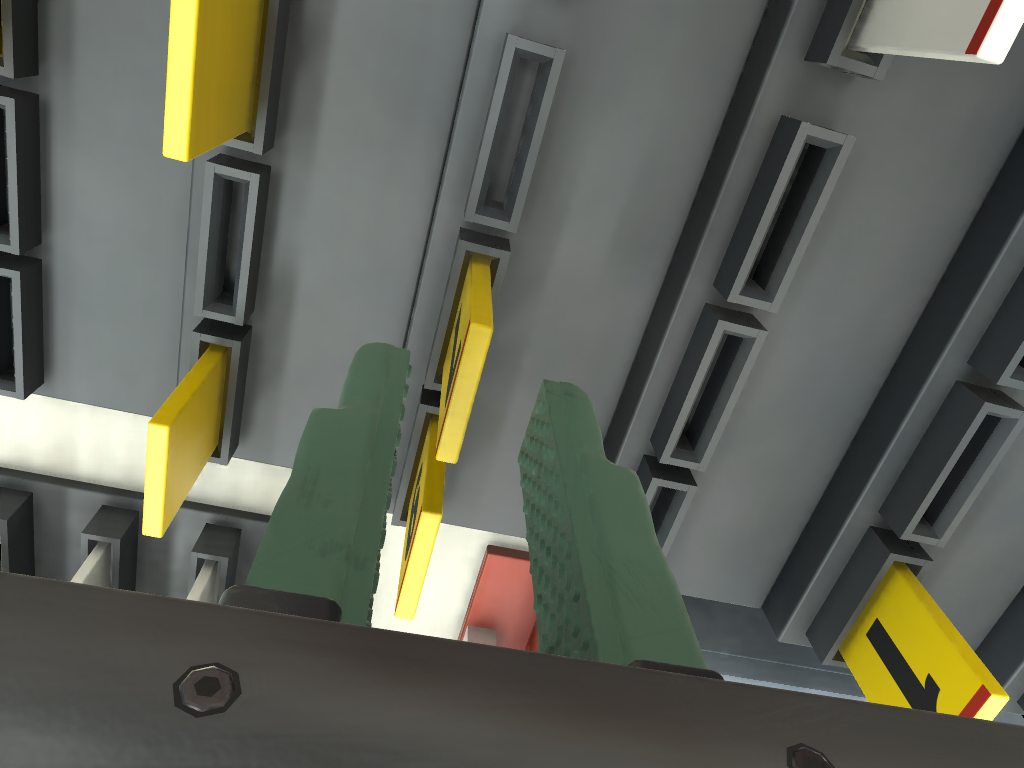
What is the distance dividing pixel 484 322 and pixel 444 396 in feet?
0.102

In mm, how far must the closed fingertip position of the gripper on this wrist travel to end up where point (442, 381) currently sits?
43

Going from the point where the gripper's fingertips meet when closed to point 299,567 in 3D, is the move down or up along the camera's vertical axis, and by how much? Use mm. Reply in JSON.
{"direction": "down", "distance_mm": 17}

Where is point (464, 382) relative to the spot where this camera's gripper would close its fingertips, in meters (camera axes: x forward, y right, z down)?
(0.001, -0.001, -0.005)

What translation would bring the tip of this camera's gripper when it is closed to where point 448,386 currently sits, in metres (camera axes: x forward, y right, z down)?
(0.016, -0.005, -0.004)

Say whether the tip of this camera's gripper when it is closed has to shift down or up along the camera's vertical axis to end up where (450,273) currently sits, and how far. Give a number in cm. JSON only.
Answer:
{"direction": "up", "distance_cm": 3.3}

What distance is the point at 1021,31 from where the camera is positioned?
6.48 inches

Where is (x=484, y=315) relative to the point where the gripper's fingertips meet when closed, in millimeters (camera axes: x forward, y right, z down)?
(1, 4, -19)

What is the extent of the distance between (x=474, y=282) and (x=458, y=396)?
0.100 feet

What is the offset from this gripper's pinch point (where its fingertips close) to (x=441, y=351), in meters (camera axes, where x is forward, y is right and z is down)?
(0.044, -0.010, -0.013)

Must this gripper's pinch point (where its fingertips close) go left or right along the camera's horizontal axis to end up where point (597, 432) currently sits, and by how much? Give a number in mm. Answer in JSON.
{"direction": "right", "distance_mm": 25}

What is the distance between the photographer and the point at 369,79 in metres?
0.189

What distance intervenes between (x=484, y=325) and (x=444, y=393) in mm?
33

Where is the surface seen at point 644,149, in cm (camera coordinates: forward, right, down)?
(18.6, 3.4, -6.0)

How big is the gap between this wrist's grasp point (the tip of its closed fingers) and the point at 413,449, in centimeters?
6.2

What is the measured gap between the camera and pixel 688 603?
0.282 metres

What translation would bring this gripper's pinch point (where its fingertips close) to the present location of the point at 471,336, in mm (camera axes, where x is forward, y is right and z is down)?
(-3, 1, -14)

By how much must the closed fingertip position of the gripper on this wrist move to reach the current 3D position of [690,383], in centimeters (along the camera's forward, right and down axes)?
(3.7, 5.6, -0.4)

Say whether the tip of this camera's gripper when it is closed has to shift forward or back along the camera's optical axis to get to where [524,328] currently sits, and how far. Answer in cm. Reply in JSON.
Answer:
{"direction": "forward", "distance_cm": 5.5}

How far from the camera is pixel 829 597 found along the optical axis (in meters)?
0.220
